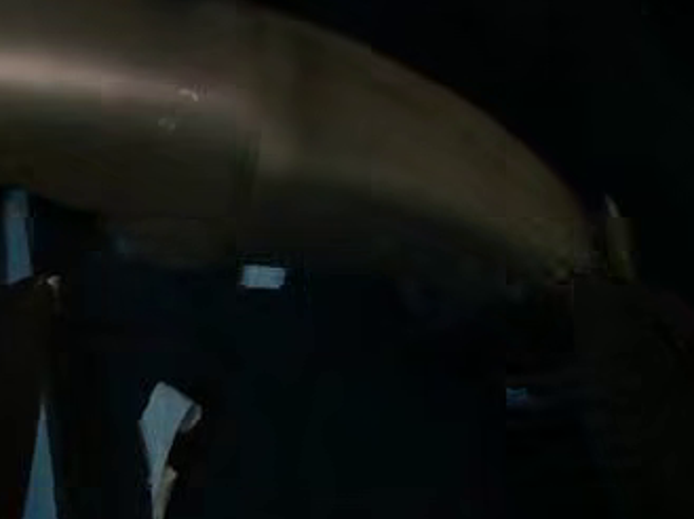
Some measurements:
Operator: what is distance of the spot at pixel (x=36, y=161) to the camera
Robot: From the lens, the spot at pixel (x=36, y=161) is about 26.9 centimetres away.
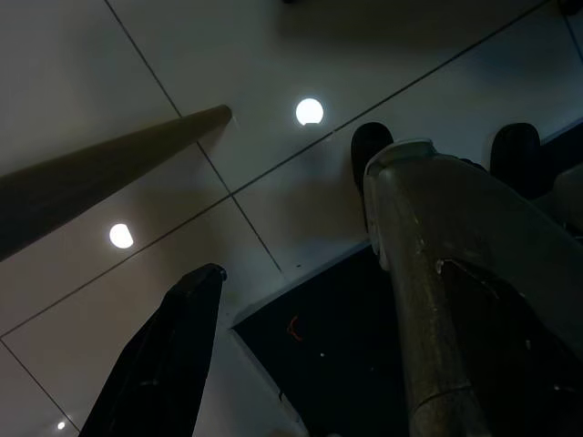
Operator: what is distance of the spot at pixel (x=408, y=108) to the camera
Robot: From the lens, the spot at pixel (x=408, y=108) is about 60.5 centimetres away.
